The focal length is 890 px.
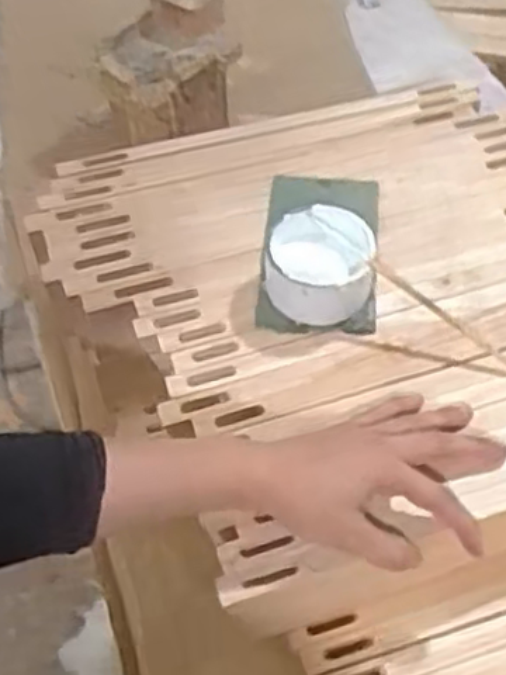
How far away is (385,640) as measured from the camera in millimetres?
628

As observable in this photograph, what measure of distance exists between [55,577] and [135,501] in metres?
1.11

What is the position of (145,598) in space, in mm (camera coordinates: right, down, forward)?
(-91, 222, 800)

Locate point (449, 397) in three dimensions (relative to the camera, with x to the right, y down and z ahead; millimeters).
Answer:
(143, 43, 646)

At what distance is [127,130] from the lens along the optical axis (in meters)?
1.12

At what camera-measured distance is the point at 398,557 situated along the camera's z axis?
574 mm

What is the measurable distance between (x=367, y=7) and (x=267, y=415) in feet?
3.00

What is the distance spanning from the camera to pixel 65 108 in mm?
1218

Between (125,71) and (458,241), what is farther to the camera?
(125,71)

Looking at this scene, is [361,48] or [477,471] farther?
[361,48]

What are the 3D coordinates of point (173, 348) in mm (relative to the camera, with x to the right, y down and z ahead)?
(-59, 7, 681)

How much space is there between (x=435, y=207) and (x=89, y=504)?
417mm

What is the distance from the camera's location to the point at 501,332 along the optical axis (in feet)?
2.24

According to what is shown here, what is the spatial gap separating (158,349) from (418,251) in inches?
8.97

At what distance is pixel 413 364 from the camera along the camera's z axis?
2.184ft

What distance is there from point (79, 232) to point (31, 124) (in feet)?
1.69

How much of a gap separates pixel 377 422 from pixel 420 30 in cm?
86.6

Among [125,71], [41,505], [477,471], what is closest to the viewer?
[41,505]

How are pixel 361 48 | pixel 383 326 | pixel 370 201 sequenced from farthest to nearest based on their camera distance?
1. pixel 361 48
2. pixel 370 201
3. pixel 383 326

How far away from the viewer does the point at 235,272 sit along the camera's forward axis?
71.5 centimetres

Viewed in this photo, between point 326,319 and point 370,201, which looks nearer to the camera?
point 326,319

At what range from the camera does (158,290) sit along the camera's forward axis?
715mm

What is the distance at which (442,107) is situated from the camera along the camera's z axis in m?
0.95
